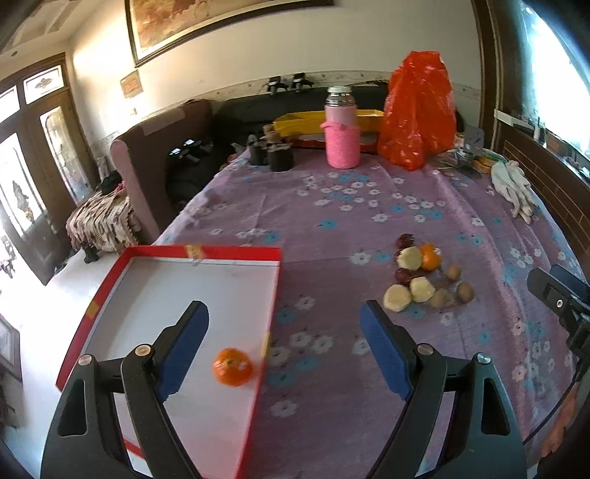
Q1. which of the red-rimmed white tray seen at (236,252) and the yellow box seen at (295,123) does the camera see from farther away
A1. I think the yellow box.

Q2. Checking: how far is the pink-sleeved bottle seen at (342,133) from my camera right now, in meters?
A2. Somewhere near 0.427 meters.

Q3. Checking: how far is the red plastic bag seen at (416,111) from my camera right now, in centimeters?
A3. 37.5 centimeters, roughly.

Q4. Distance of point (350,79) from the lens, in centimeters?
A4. Depth: 134.0 centimeters.

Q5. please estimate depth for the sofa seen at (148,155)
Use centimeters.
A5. Depth: 113.2 centimeters.

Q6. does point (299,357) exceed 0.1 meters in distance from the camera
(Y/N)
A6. Y.

